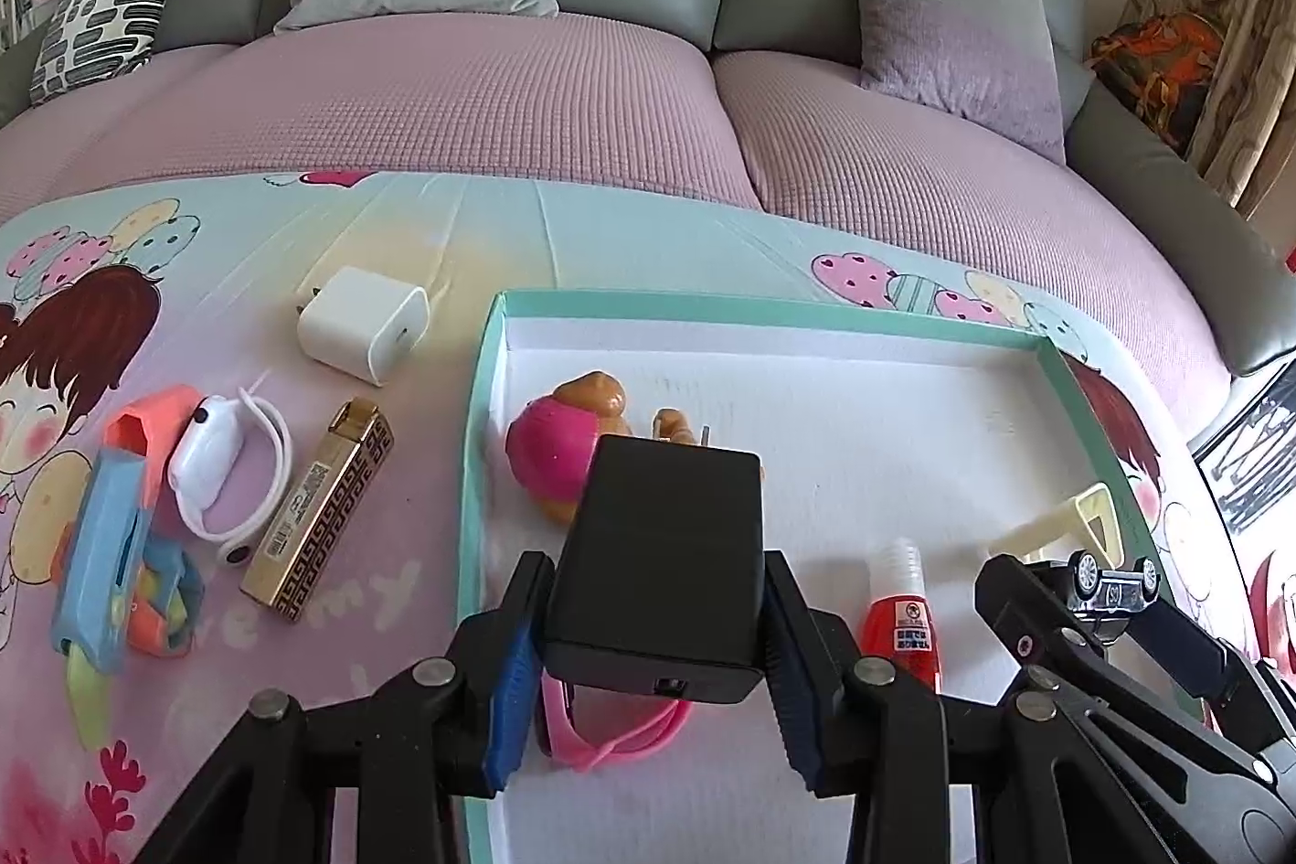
**In a left-right mirrored copy of this photo, which side shows the gold harmonica, left or right?**
Right.

**If a cursor moved straight across the picture from right to left, would it pass the black charger at [661, 568] before the gold harmonica?**
Yes.

**Suppose the white charger at [362, 320] got nudged directly toward the black charger at [661, 568]. Would it move to the right or left in the image?**
Right.

**If only the right half of the picture were kept, would the white charger at [362, 320] be cropped out?**
Yes.

